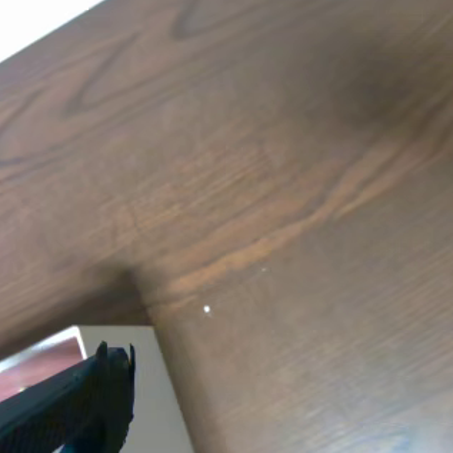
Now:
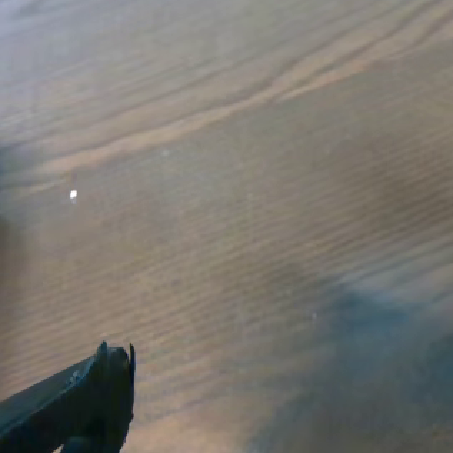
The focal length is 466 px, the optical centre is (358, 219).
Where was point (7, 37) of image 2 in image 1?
[71, 145]
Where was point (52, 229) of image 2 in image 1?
[203, 339]
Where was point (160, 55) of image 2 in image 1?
[223, 166]
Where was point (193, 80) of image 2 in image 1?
[261, 196]
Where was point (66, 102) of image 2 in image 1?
[161, 220]
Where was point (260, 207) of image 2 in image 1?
[348, 314]
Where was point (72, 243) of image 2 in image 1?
[223, 349]
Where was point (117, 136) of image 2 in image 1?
[219, 254]
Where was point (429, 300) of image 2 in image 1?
out of view
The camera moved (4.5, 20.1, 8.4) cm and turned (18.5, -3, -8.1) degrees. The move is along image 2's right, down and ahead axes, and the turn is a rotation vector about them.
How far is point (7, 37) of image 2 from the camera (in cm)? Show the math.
Match in image 1: (71, 145)
Lens distortion: too large to triangulate
Estimated depth ≈ 40.4 cm
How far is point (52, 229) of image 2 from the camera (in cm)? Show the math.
Match in image 1: (203, 339)
Lens distortion: small
Without the rotation = (203, 339) rotated by (-18.5, 3, 8.1) degrees = (181, 490)
Shift in y = 490 − 229 = 261 px
Pixels from centre = 490 − 219 = 271 px
Depth = (focal length × move down − pixels from centre × move ahead) ÷ shift = (466 × 20.1 − 271 × 8.4) ÷ 261 = (9366.6 − 2276.4) ÷ 261 = 7090.2 ÷ 261 = 27.2 cm
